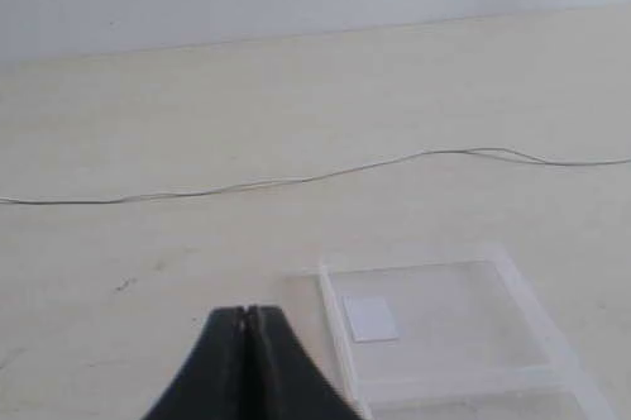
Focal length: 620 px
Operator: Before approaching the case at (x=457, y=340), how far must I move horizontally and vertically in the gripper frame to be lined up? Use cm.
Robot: right 11.5; down 12.3
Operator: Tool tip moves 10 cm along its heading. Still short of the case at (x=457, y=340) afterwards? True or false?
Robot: True.
